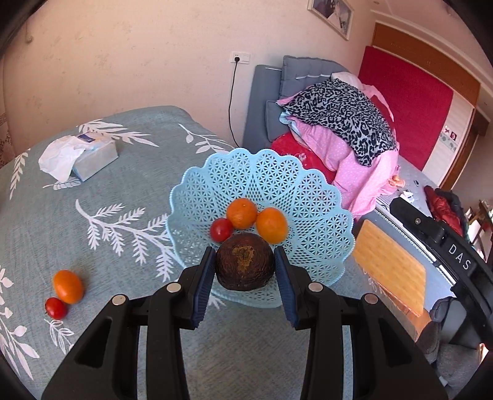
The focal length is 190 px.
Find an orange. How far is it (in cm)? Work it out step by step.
Location: (242, 211)
Edges: (233, 201), (252, 225)
Apparent span = √((252 − 233)² + (225 − 201)²) = 31 px
True span ≈ 3.8 cm
Depth = focal length × true span ÷ apparent span = 190 × 3.8 ÷ 31 = 23.3 cm
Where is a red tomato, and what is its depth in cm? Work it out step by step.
Location: (221, 228)
Edges: (210, 235), (232, 224)
Apparent span = √((232 − 210)² + (235 − 224)²) = 25 px
True span ≈ 2.9 cm
Depth = focal length × true span ÷ apparent span = 190 × 2.9 ÷ 25 = 22.0 cm
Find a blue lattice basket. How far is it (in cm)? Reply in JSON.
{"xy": [319, 242], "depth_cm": 22.7}
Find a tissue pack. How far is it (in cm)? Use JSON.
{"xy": [96, 157], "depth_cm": 25.7}
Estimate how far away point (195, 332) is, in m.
0.150
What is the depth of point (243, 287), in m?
0.112
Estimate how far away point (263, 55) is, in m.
1.162
